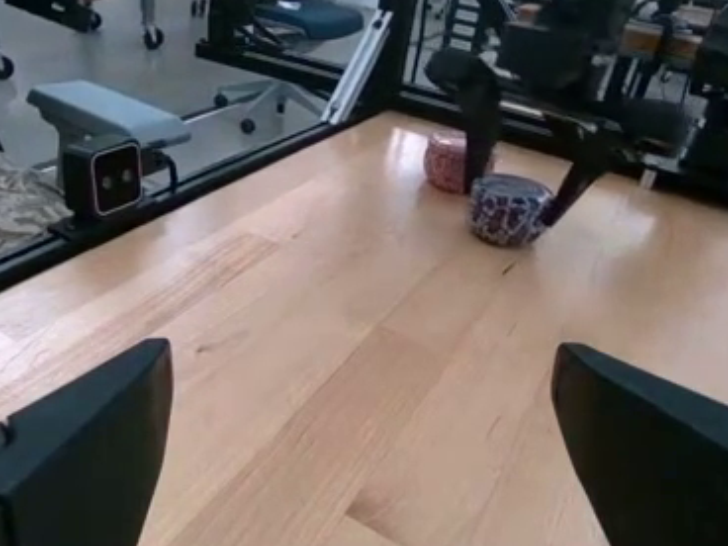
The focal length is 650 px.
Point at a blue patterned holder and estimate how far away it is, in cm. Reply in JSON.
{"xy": [513, 198], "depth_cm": 47.1}
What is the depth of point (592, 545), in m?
0.26
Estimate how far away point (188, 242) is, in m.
0.44
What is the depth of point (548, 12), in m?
0.41
